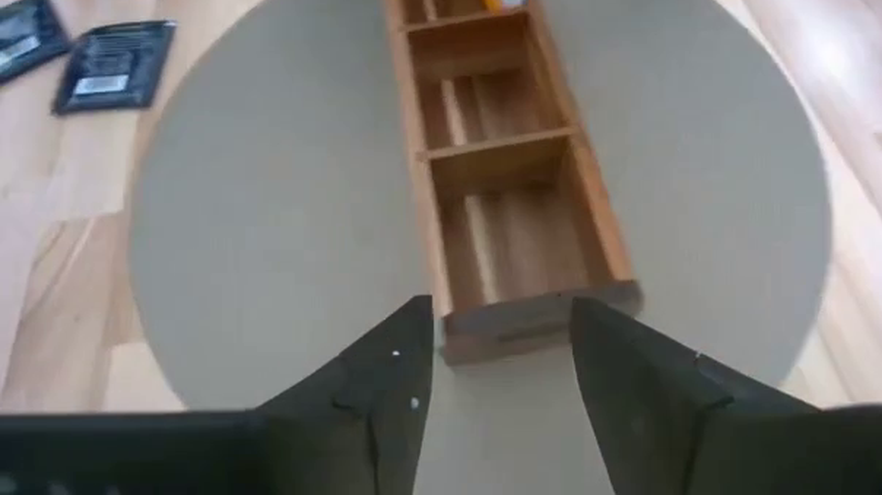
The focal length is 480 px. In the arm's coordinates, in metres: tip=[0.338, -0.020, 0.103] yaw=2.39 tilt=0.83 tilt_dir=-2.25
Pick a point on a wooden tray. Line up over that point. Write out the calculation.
Wooden tray: at (520, 231)
Where the gripper would land: (506, 392)
Gap right in the picture ≈ 0.010 m
Gap up in the picture ≈ 0.075 m
Picture right, in the arm's axes = (cos(yaw), sin(yaw)) = (cos(2.39), sin(2.39)) = (-0.731, 0.683)
Picture up, in the arm's axes = (-sin(yaw), cos(yaw)) = (-0.683, -0.731)
Move = gap right × picture right + gap up × picture up = 0.010 × (-0.731, 0.683) + 0.075 × (-0.683, -0.731) = (-0.059, -0.048) m
Goal = tip + move = (0.338, -0.020) + (-0.059, -0.048) = (0.279, -0.068) m
Length of the move = √((-0.059)² + (-0.048)²) = 0.076 m
Lined up before moving (within 0.02 m)? 0.076 ≥ 0.02, so no
